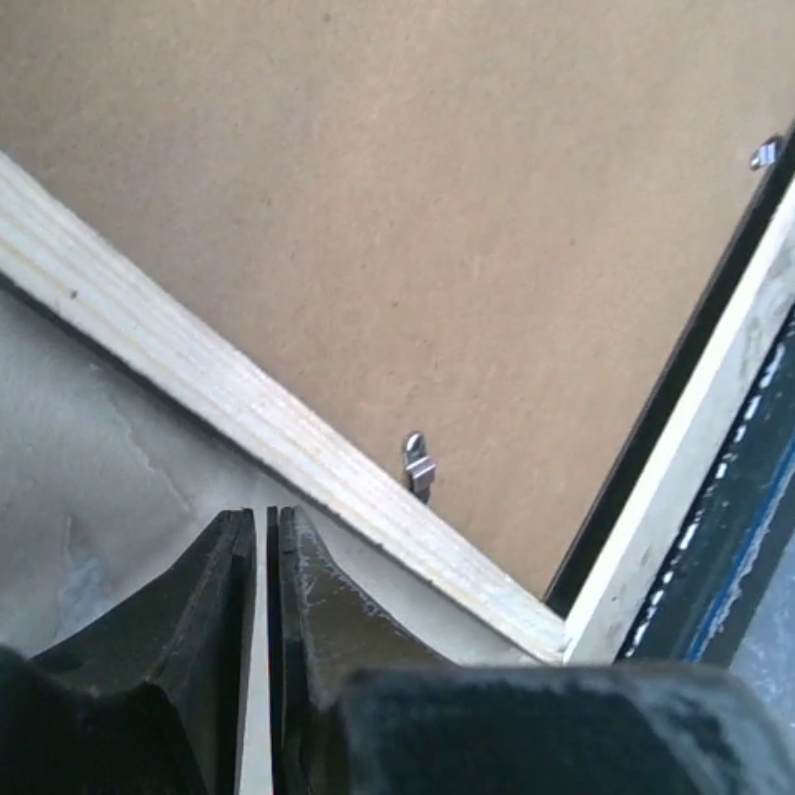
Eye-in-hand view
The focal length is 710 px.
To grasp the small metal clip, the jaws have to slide right.
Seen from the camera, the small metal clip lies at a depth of 19.0 cm.
